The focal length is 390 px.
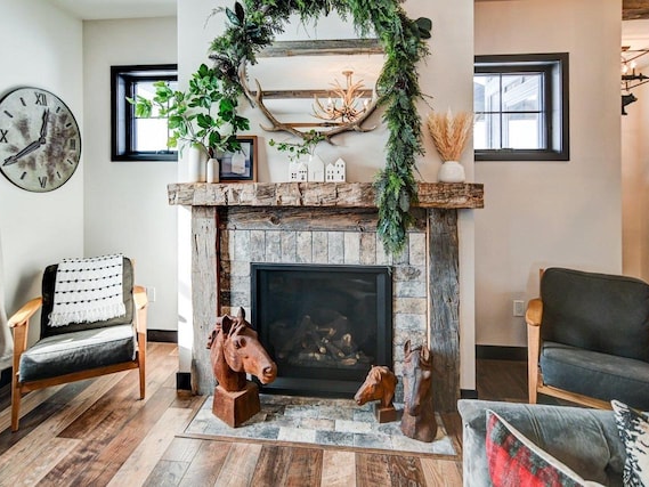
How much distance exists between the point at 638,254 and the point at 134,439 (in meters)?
5.67

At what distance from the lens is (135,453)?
1.98m

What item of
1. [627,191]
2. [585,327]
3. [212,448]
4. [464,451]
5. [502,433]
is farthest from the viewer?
[627,191]

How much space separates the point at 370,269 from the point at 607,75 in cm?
238

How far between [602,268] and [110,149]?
409 centimetres

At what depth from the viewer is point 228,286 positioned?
2.58 meters

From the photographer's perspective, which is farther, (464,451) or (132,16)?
(132,16)

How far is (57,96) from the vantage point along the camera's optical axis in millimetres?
3046

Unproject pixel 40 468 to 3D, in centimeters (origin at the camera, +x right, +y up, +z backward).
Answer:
(-137, -108, -184)

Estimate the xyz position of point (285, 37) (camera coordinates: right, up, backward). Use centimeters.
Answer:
(-25, 130, -247)

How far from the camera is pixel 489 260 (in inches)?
125

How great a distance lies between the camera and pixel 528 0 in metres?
3.03

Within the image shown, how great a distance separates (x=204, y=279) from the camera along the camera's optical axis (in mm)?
2514

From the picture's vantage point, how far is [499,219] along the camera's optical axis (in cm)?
315

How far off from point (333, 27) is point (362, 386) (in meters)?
2.20

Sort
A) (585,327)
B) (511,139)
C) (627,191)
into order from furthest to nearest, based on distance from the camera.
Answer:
(627,191), (511,139), (585,327)

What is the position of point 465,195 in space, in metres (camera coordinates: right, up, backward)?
(0.80, 0.27, -2.26)

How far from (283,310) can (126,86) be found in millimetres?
2428

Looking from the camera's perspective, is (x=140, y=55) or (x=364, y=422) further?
(x=140, y=55)

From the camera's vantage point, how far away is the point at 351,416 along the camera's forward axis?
92.7 inches

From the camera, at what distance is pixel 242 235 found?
2.55 meters

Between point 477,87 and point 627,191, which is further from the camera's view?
point 627,191

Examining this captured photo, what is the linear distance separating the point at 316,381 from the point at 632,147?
16.1 feet
